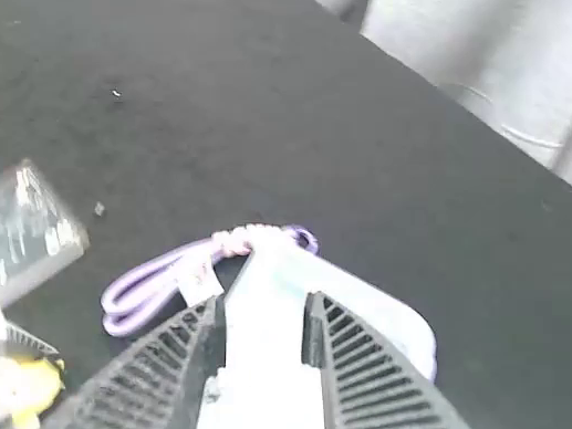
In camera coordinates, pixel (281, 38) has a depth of 45.2cm.
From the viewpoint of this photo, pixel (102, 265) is 30.8cm away.
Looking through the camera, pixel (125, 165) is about 35.0cm away.
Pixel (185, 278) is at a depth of 30.5cm.
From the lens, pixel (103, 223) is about 32.3cm away.
